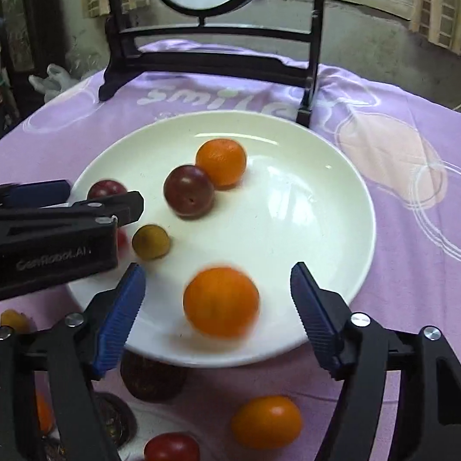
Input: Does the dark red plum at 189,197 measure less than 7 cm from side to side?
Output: yes
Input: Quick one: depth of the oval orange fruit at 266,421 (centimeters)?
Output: approximately 10.0 cm
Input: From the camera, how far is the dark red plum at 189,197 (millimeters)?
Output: approximately 204 mm
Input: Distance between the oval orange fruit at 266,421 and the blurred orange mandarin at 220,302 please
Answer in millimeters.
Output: approximately 72 mm
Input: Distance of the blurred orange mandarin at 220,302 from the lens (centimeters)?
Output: approximately 13.0 cm
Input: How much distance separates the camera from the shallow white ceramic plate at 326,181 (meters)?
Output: approximately 0.229 m
